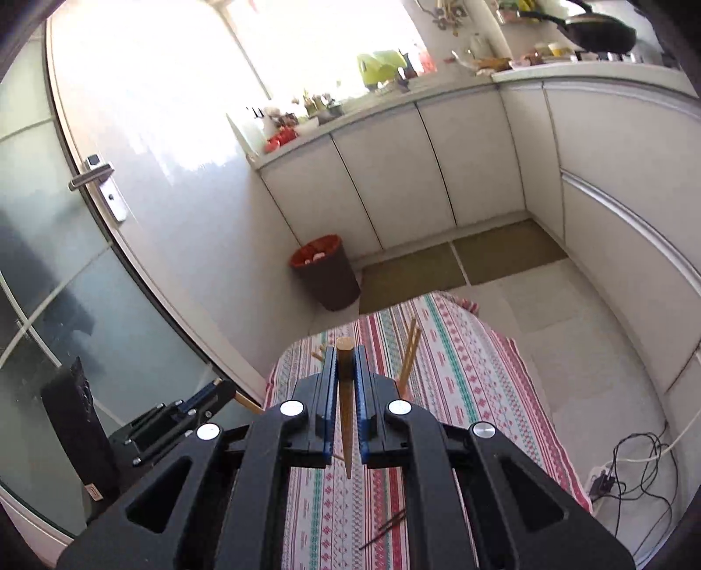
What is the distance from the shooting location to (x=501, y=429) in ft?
1.200

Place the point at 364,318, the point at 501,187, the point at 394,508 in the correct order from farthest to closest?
1. the point at 501,187
2. the point at 364,318
3. the point at 394,508

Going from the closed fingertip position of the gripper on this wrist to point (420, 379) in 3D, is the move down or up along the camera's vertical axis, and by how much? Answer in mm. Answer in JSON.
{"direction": "down", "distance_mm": 153}

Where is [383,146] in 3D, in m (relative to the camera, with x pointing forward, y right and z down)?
(1.068, 0.164, -0.632)

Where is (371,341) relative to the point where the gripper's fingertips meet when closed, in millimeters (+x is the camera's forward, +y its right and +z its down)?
(547, 64, 94)

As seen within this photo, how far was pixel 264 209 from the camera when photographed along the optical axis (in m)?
1.177

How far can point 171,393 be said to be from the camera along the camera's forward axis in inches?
17.84

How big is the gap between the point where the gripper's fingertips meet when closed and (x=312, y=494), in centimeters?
46.1

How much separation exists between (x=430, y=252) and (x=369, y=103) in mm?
951

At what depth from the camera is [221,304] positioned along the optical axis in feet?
2.584

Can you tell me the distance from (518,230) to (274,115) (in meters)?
1.619

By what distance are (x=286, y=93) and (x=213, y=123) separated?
2.624 ft

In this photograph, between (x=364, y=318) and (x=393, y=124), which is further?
(x=393, y=124)

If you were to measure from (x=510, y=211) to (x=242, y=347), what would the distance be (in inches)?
53.64

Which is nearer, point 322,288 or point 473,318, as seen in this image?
point 473,318

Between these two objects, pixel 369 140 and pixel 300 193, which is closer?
pixel 369 140

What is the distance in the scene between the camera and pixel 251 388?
66.4 cm

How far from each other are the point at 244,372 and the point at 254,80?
1.824 m

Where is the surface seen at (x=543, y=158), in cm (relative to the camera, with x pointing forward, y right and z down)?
(74.8, 76.6, -50.8)

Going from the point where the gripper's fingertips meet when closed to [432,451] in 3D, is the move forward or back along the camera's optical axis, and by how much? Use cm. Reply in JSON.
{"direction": "back", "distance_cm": 7.2}

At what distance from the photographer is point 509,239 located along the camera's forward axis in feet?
3.771

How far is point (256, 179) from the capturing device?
1172mm

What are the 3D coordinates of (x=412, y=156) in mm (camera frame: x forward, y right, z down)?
(1078, 297, -595)

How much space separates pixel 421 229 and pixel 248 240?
2.712 feet

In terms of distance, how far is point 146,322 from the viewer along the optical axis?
1.477 feet

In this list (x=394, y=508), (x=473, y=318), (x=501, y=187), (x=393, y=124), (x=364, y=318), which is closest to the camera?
(x=394, y=508)

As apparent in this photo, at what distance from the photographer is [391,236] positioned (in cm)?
134.7
